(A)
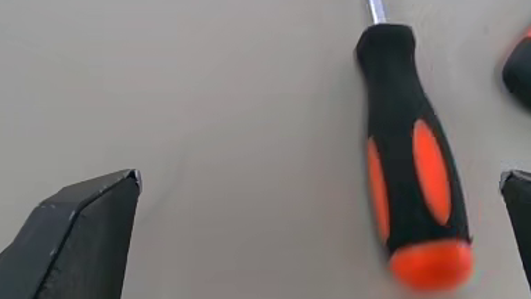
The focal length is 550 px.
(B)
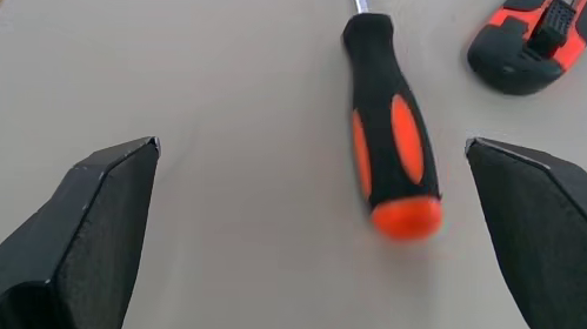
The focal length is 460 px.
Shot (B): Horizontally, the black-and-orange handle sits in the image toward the right.
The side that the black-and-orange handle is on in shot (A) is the right.
